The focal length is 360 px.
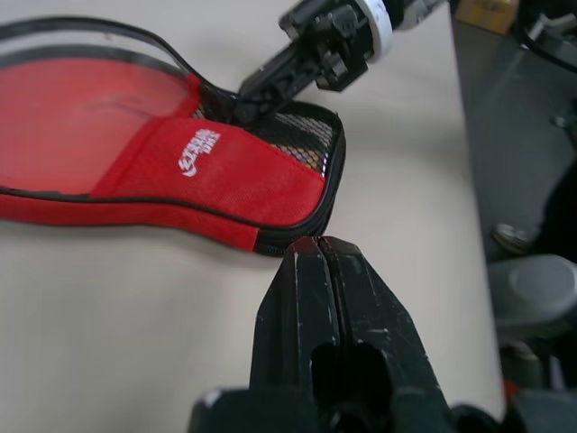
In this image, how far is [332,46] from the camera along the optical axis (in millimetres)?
219

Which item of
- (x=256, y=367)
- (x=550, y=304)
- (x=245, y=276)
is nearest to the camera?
(x=256, y=367)

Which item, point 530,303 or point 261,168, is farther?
point 530,303

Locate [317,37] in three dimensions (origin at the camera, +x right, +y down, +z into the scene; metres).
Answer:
(0.019, -0.113, 0.216)

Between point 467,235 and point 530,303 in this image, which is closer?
point 467,235

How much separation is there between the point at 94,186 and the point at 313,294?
18.5cm

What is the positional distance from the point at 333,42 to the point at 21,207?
8.02 inches

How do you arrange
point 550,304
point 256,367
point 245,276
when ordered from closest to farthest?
point 256,367 → point 245,276 → point 550,304

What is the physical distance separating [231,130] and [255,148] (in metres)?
0.02

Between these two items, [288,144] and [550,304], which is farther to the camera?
[550,304]

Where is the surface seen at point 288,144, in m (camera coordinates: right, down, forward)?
(0.001, -0.051, 0.242)

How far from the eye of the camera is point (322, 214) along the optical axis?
8.30 inches

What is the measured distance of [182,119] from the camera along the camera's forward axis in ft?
0.76

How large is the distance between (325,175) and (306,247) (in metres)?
0.15

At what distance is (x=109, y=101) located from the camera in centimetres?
24.9

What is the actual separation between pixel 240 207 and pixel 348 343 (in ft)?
0.48

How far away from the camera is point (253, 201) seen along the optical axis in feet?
0.67

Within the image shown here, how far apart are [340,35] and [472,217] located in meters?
0.16

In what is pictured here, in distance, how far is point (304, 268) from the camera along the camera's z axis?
0.07m

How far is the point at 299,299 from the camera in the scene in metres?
0.07

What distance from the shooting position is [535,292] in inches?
14.00

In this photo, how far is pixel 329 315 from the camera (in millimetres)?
63

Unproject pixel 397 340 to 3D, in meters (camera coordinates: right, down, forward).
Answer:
(0.019, 0.021, 0.061)
